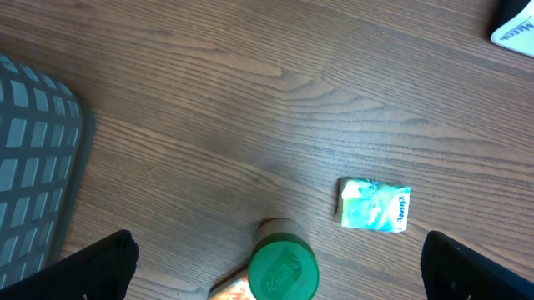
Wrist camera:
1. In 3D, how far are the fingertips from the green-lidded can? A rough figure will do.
Right now, the green-lidded can is 160 mm from the gripper tips.
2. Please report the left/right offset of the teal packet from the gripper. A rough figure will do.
The off-center distance of the teal packet from the gripper centerline is 115 mm right.
